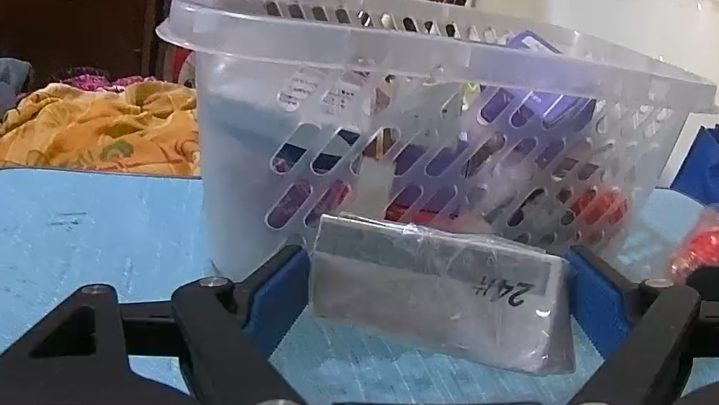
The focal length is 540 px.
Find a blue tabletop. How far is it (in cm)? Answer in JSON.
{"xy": [39, 241], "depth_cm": 21.7}
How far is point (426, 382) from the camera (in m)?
0.205
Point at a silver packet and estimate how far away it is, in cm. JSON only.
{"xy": [442, 287], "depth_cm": 13.2}
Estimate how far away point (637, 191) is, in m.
0.287
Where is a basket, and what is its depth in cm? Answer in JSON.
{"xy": [435, 83], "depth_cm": 21.3}
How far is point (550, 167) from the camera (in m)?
0.255
